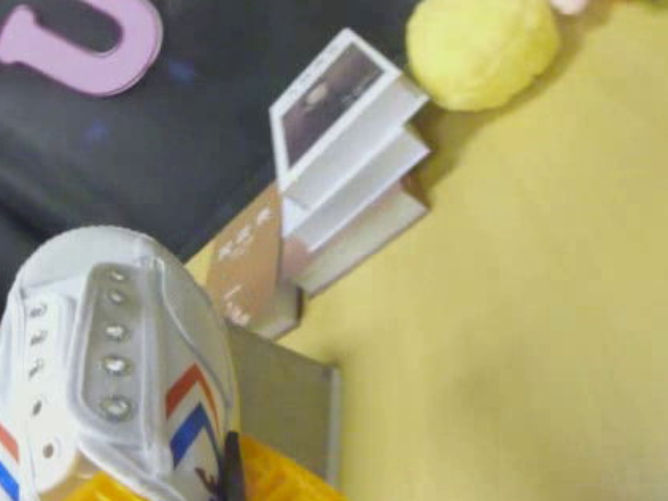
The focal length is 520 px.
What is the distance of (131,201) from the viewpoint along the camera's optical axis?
1.138 meters

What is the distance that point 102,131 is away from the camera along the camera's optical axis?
39.92 inches

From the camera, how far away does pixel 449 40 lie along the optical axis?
46.6 centimetres

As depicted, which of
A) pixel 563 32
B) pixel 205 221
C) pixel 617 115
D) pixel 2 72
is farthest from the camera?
pixel 205 221

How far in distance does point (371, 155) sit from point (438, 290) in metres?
0.161

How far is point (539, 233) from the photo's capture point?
1.292 ft

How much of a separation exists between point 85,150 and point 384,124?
2.691 ft

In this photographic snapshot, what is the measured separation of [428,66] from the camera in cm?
50.2

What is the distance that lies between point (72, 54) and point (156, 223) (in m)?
0.496

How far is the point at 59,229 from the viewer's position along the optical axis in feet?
3.617

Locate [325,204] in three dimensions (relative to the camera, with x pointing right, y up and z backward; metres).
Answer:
(-0.008, 0.053, -0.527)

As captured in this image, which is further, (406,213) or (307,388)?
(406,213)

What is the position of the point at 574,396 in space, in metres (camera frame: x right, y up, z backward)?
(0.156, -0.102, -0.292)

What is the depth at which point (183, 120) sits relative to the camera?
1015 millimetres

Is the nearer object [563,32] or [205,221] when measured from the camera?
[563,32]

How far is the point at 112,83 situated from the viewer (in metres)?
0.946

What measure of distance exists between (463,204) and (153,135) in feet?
2.546
